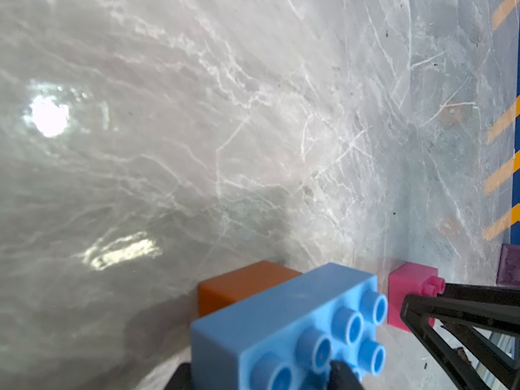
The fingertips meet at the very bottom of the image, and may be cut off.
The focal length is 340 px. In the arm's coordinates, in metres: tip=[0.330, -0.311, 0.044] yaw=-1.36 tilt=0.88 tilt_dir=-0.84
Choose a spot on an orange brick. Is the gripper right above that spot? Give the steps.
Orange brick: pixel (242, 283)
Spot straight below the gripper: (265, 380)
Gap right in the image ≈ 0.008 m (measured in the arm's xy plane; from this camera angle, the point appears left of the landing spot)
Gap up in the image ≈ 0.020 m
Image right, in the arm's axes = (cos(yaw), sin(yaw)) = (cos(-1.36), sin(-1.36)) = (0.209, -0.978)
Image up, in the arm's axes = (-sin(yaw), cos(yaw)) = (0.978, 0.209)
Move = gap right * image right + gap up * image up = 0.008 * (0.209, -0.978) + 0.020 * (0.978, 0.209) = (0.021, -0.004) m
Goal = tip + move = (0.330, -0.311) + (0.021, -0.004) = (0.351, -0.315) m
Distance to move = sqrt(0.021^2 + (-0.004)^2) = 0.021 m
Lined up (within 0.02 m)? 0.021 >= 0.02, so no
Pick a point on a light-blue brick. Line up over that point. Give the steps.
Light-blue brick: pixel (263, 326)
Spot straight below the gripper: (265, 380)
Gap right in the image ≈ -0.008 m
Gap up in the image ≈ 0.019 m
Image right, in the arm's axes = (cos(yaw), sin(yaw)) = (cos(-1.36), sin(-1.36)) = (0.209, -0.978)
Image up, in the arm's axes = (-sin(yaw), cos(yaw)) = (0.978, 0.209)
Move = gap right * image right + gap up * image up = -0.008 * (0.209, -0.978) + 0.019 * (0.978, 0.209) = (0.017, 0.012) m
Goal = tip + move = (0.330, -0.311) + (0.017, 0.012) = (0.347, -0.299) m
Distance to move = sqrt(0.017^2 + 0.012^2) = 0.021 m
Already lined up (within 0.02 m)? 0.021 >= 0.02, so no
